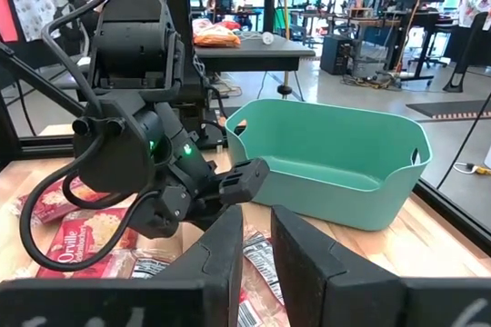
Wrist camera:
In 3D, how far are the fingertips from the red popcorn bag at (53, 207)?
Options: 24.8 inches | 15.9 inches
15.9 inches

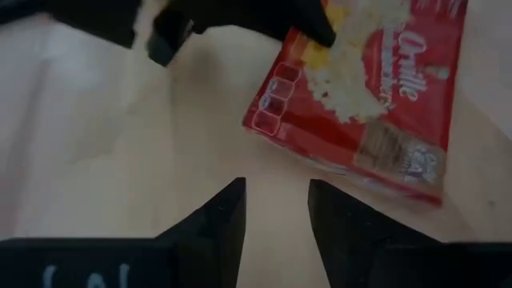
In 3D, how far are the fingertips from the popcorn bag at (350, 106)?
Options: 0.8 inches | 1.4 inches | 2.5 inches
2.5 inches

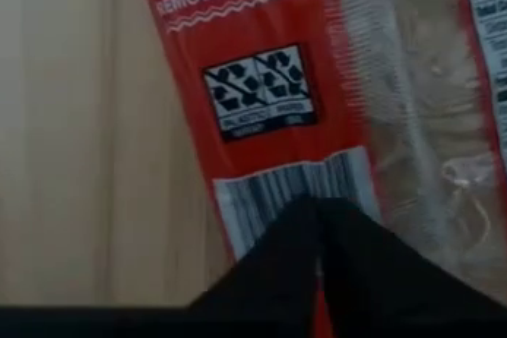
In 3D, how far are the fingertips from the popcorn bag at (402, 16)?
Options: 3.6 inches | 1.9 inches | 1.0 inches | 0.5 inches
1.9 inches

